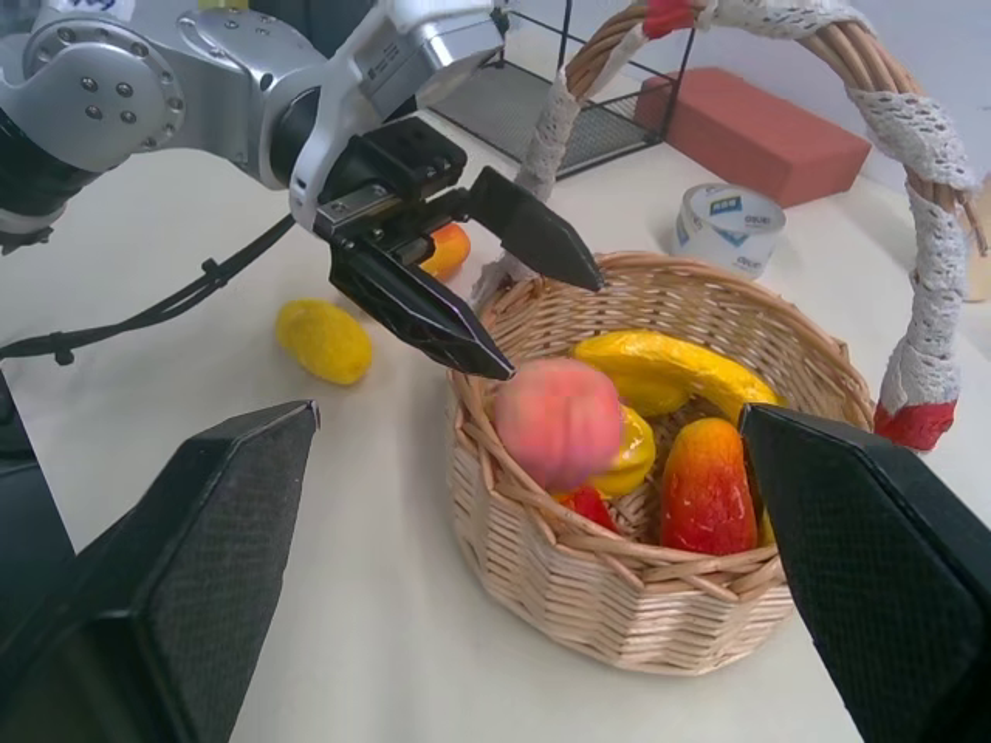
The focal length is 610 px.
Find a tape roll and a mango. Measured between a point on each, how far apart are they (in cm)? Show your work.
Tape roll: at (720, 236), depth ≈ 47.8 cm
Mango: at (706, 503), depth ≈ 28.8 cm
Difference in the image plane ≈ 18.6 cm
Depth difference = 47.8 − 28.8 = 19.0 cm
Total distance = √(difference in the image plane² + depth difference²) = √(18.6² + 19.0²) = 26.6 cm
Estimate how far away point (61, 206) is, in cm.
25.9
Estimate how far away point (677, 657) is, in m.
0.251
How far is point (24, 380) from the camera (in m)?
0.369
